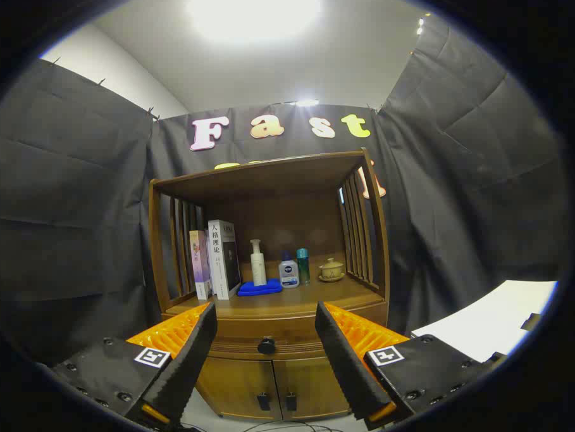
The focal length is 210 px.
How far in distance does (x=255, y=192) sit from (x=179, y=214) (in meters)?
0.270

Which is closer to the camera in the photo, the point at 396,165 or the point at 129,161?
the point at 129,161

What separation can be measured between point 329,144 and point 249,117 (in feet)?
2.365

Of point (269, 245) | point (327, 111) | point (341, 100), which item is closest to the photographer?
point (269, 245)

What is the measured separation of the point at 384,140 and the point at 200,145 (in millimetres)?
1514

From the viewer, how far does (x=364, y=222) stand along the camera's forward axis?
0.542m

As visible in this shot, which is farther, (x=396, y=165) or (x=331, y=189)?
(x=396, y=165)

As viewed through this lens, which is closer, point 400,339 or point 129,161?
point 400,339

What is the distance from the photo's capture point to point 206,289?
54.7 cm

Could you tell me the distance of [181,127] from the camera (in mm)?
1371

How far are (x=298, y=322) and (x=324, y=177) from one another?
1.547 feet

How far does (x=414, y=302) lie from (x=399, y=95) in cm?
185.9

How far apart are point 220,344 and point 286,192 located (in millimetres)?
604

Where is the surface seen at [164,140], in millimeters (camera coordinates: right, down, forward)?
(-909, -667, 1273)

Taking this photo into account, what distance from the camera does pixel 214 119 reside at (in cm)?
147.4

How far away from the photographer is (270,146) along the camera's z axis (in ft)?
4.866

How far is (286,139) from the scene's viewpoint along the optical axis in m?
1.527

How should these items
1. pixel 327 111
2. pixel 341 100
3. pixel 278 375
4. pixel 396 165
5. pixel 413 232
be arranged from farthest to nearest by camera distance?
pixel 341 100 > pixel 327 111 > pixel 396 165 > pixel 413 232 > pixel 278 375

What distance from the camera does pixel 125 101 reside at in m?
0.959

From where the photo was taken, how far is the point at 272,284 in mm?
606

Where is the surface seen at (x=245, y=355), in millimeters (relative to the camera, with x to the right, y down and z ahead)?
(-87, 364, 364)

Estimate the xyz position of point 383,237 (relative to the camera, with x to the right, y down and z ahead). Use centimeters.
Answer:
(21.1, 5.1, 41.8)

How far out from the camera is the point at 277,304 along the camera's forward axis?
47.8 centimetres
